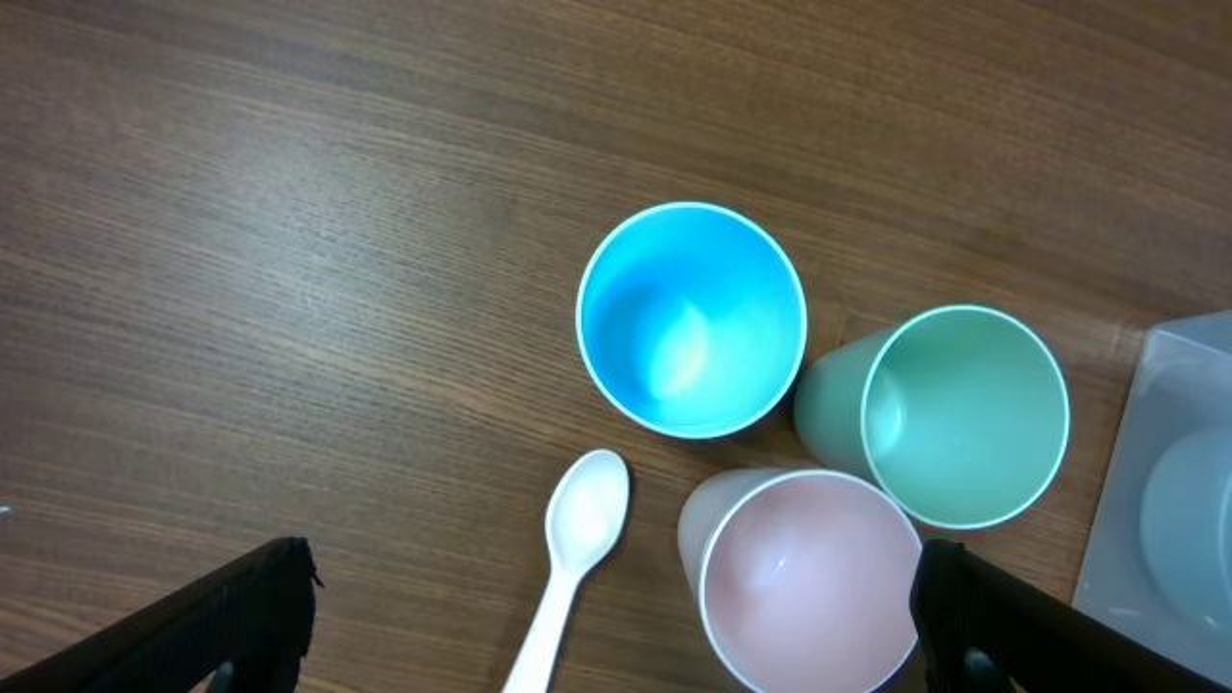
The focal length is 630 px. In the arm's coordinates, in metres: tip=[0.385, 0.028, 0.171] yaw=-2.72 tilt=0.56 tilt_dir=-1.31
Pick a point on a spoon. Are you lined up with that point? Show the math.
Spoon: at (588, 503)
Going straight down, the gripper lands at: (572, 465)
Offset right in the image: about 0.007 m
Offset up in the image: about -0.015 m
Image right, in the arm's axes = (cos(yaw), sin(yaw)) = (cos(-2.72), sin(-2.72)) = (-0.912, -0.409)
Image up, in the arm's axes = (-sin(yaw), cos(yaw)) = (0.409, -0.912)
Move = offset right * image right + offset up * image up = 0.007 * (-0.912, -0.409) + (-0.015) * (0.409, -0.912) = (-0.013, 0.011) m
Goal = tip + move = (0.385, 0.028) + (-0.013, 0.011) = (0.372, 0.039) m
Distance to move = sqrt((-0.013)^2 + 0.011^2) = 0.017 m
Lined up (within 0.02 m)? 0.017 < 0.02, so yes
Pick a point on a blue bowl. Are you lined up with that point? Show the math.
Blue bowl: at (690, 295)
Going straight down, the gripper lands at: (572, 465)
Offset right in the image: about 0.051 m
Offset up in the image: about 0.076 m
Image right, in the arm's axes = (cos(yaw), sin(yaw)) = (cos(-2.72), sin(-2.72)) = (-0.912, -0.409)
Image up, in the arm's axes = (-sin(yaw), cos(yaw)) = (0.409, -0.912)
Move = offset right * image right + offset up * image up = 0.051 * (-0.912, -0.409) + 0.076 * (0.409, -0.912) = (-0.015, -0.090) m
Goal = tip + move = (0.385, 0.028) + (-0.015, -0.090) = (0.370, -0.062) m
Distance to move = sqrt((-0.015)^2 + (-0.090)^2) = 0.091 m
Lined up (within 0.02 m)? 0.091 >= 0.02, so no
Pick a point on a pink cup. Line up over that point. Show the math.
Pink cup: at (797, 538)
Going straight down, the gripper lands at: (572, 465)
Offset right in the image: about 0.092 m
Offset up in the image: about -0.027 m
Image right, in the arm's axes = (cos(yaw), sin(yaw)) = (cos(-2.72), sin(-2.72)) = (-0.912, -0.409)
Image up, in the arm's axes = (-sin(yaw), cos(yaw)) = (0.409, -0.912)
Move = offset right * image right + offset up * image up = 0.092 * (-0.912, -0.409) + (-0.027) * (0.409, -0.912) = (-0.095, -0.013) m
Goal = tip + move = (0.385, 0.028) + (-0.095, -0.013) = (0.290, 0.015) m
Distance to move = sqrt((-0.095)^2 + (-0.013)^2) = 0.096 m
Lined up already (within 0.02 m)? 0.096 >= 0.02, so no
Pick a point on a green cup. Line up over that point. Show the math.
Green cup: at (934, 403)
Going straight down, the gripper lands at: (572, 465)
Offset right in the image: about 0.159 m
Offset up in the image: about 0.030 m
Image right, in the arm's axes = (cos(yaw), sin(yaw)) = (cos(-2.72), sin(-2.72)) = (-0.912, -0.409)
Image up, in the arm's axes = (-sin(yaw), cos(yaw)) = (0.409, -0.912)
Move = offset right * image right + offset up * image up = 0.159 * (-0.912, -0.409) + 0.030 * (0.409, -0.912) = (-0.133, -0.092) m
Goal = tip + move = (0.385, 0.028) + (-0.133, -0.092) = (0.252, -0.064) m
Distance to move = sqrt((-0.133)^2 + (-0.092)^2) = 0.162 m
Lined up already (within 0.02 m)? 0.162 >= 0.02, so no
